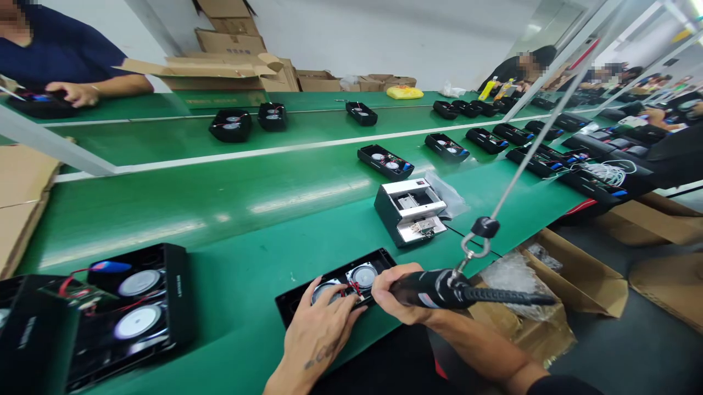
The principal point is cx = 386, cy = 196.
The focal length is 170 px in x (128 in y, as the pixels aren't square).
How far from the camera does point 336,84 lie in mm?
2335

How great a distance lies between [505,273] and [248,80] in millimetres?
1663

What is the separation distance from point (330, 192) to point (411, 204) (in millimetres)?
293

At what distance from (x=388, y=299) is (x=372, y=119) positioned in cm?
99.4

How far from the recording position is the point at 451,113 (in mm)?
1150

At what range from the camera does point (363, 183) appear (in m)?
0.616

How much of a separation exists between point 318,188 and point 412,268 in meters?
0.485

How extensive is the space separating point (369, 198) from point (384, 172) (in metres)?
0.147

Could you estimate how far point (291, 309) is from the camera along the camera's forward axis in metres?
0.287

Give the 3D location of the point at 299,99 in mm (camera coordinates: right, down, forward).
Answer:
(-531, -791, 1055)

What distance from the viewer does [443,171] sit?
2.836 feet

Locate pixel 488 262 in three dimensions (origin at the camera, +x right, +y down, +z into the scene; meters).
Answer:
(0.281, 0.238, 0.474)

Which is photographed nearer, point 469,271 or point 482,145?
point 469,271

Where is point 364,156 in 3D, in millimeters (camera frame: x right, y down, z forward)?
(-81, -204, 656)

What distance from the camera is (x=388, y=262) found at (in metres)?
0.373

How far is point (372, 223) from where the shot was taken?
507 millimetres

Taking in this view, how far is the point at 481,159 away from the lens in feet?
3.092

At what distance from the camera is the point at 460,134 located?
100.5 cm

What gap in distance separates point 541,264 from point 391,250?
92.5cm
